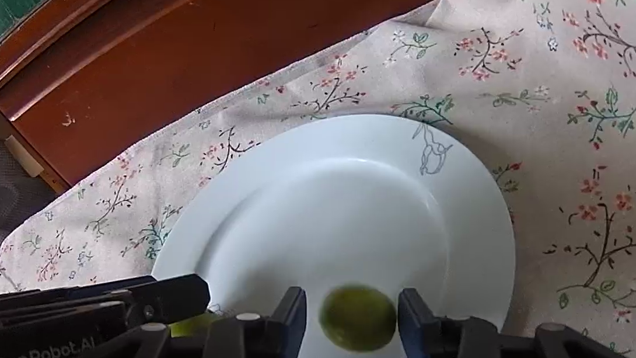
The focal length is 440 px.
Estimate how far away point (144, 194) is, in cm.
32.7
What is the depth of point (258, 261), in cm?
23.9
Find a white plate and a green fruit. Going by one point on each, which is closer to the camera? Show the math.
White plate: at (381, 202), depth ~ 23.4 cm
Green fruit: at (358, 315), depth ~ 13.7 cm
Comparison: 13.7 < 23.4
Closer: green fruit
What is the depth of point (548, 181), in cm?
21.0
